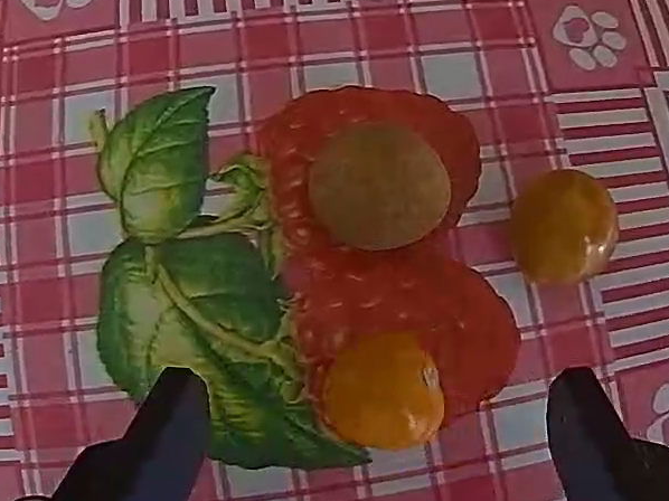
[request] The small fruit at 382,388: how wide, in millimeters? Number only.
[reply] 22
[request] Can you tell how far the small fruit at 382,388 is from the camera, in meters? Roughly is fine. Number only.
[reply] 0.12
